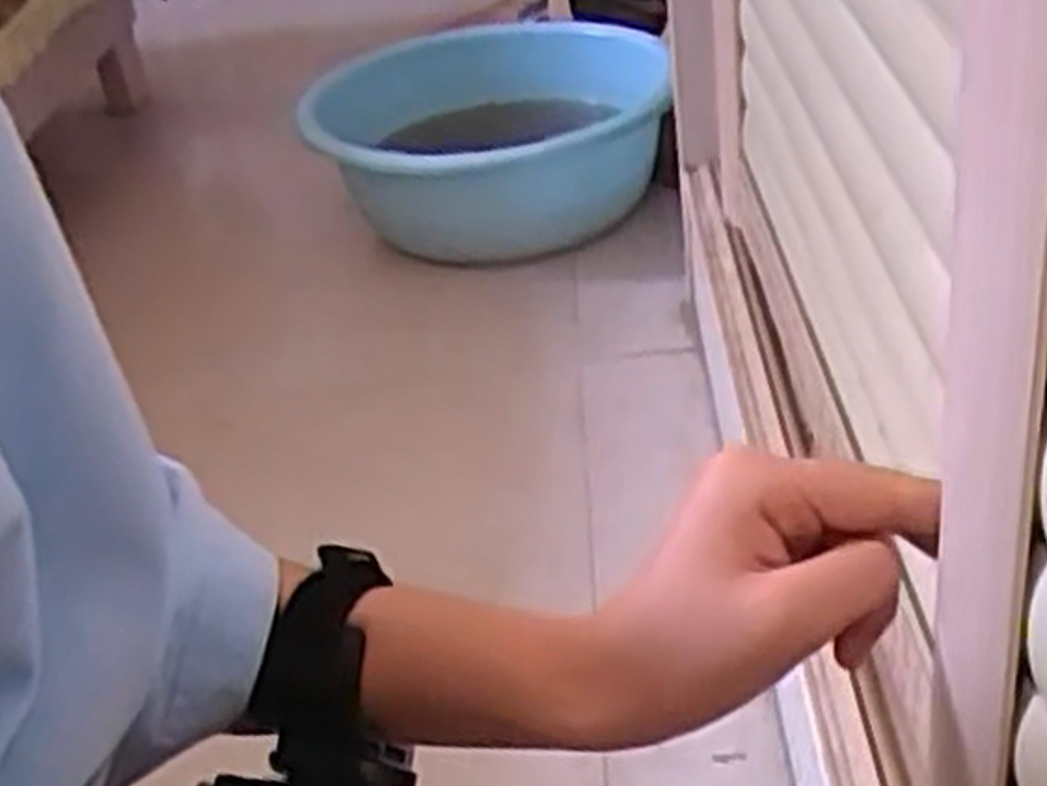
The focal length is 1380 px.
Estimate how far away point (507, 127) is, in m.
1.316
